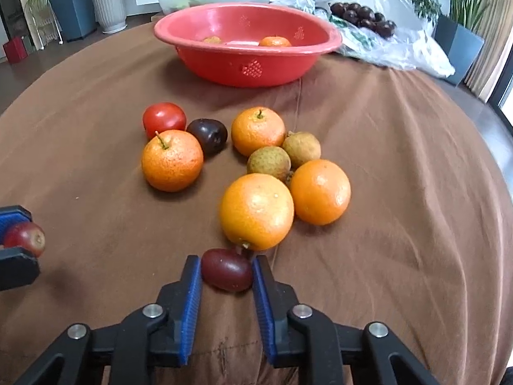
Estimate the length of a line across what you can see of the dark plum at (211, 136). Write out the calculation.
Real size ≈ 2.5 cm
Opposite edges: (198, 118), (221, 150)
Size in pixels = √((221 − 198)² + (150 − 118)²) = 39 px
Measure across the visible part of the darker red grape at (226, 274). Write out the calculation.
Real size ≈ 2.0 cm
Opposite edges: (226, 248), (226, 292)
Size in pixels = 292 − 248 = 44 px
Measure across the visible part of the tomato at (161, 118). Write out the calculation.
Real size ≈ 2.8 cm
Opposite edges: (142, 124), (185, 113)
Size in pixels = √((185 − 142)² + (124 − 113)²) = 44 px
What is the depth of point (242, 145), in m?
0.15
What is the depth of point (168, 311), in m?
0.07
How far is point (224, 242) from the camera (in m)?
0.13
